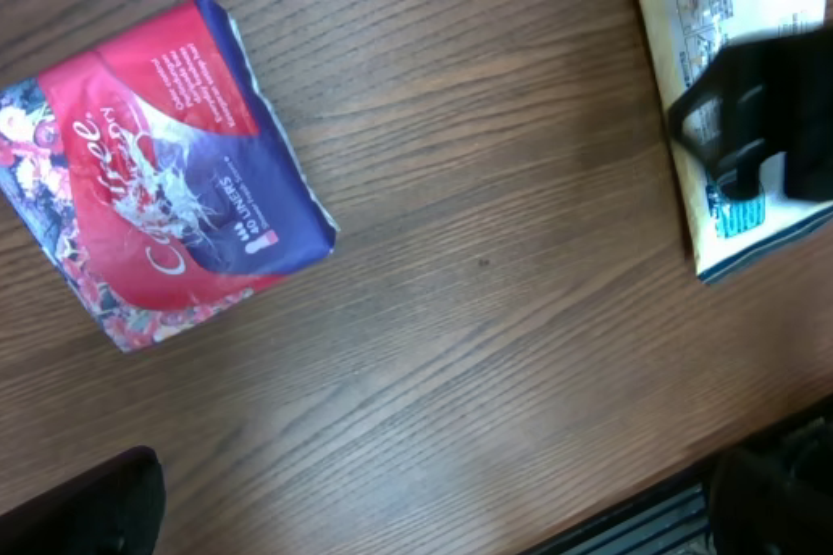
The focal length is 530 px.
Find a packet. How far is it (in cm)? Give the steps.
Location: (133, 150)
Edges: (85, 53), (215, 314)
Span in the image = √((215 − 85)² + (314 − 53)²) = 292 px
Real span ≈ 12.6 cm
Distance from the camera = focal length × real span / span in the image = 530 × 12.6 / 292 = 22.9 cm
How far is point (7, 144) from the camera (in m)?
0.22
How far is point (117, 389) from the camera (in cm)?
31.2
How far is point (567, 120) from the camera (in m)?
0.34
